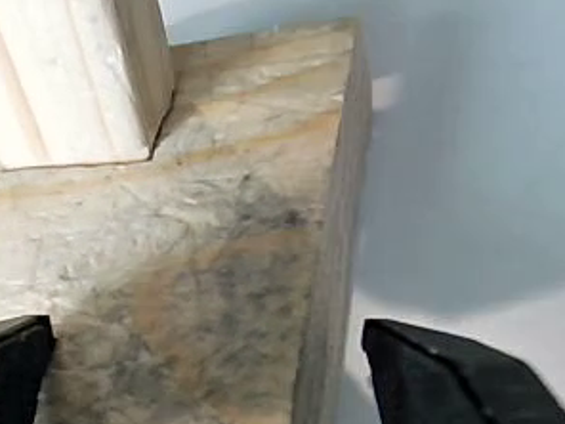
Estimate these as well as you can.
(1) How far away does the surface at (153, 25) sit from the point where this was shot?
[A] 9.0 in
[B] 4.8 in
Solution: B
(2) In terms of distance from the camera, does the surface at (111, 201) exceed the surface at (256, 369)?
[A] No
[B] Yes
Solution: B
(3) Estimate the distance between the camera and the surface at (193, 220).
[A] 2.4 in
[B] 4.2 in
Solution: B
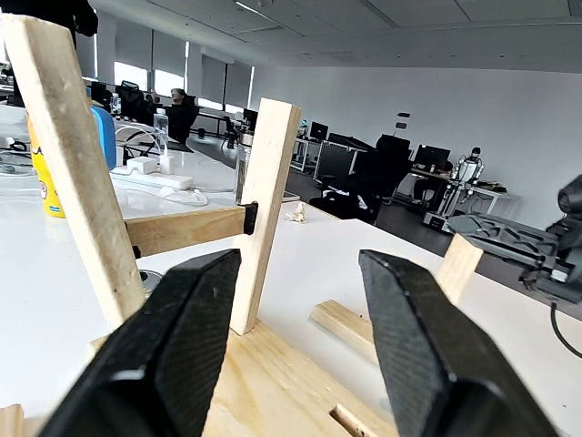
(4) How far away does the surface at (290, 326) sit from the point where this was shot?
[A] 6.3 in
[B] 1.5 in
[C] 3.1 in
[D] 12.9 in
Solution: D
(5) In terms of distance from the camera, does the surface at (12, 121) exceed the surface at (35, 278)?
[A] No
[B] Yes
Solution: B
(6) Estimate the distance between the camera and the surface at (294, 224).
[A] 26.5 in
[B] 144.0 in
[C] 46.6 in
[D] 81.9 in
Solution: A
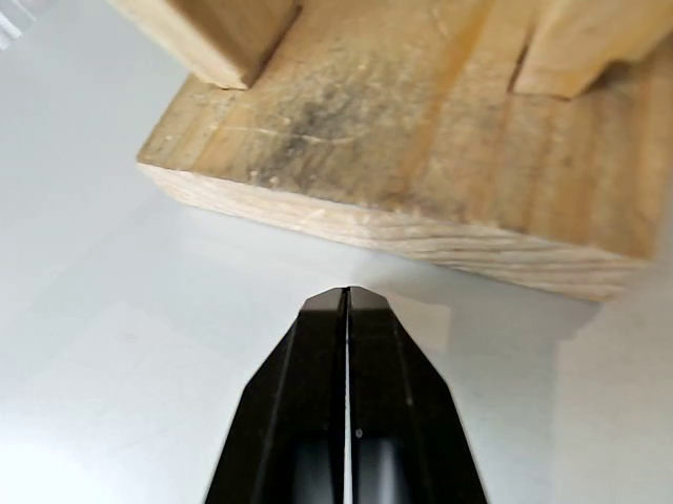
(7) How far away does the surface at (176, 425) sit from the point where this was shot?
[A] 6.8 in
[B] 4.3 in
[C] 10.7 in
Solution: B
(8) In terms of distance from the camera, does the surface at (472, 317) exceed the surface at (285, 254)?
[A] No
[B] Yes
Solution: A
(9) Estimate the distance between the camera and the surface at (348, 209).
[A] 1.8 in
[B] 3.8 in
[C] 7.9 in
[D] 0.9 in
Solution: B
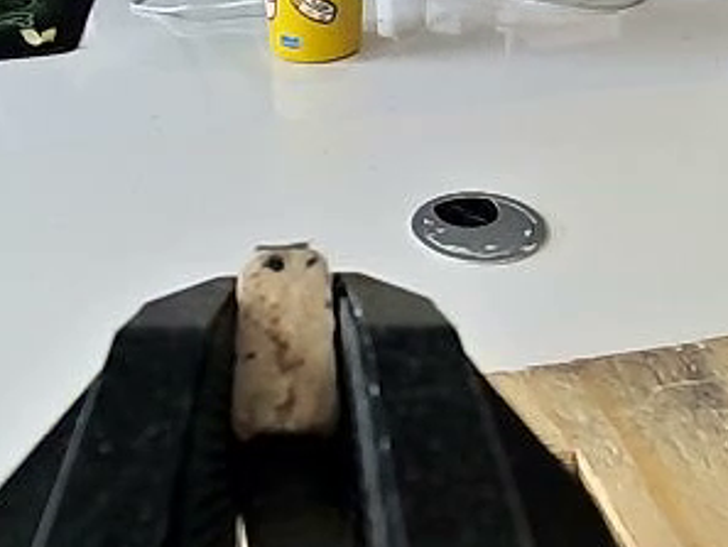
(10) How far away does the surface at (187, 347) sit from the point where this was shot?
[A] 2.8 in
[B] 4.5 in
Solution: A
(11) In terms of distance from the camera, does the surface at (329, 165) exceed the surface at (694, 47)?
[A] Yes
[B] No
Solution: B
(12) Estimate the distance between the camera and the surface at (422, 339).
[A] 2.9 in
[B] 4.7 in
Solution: A
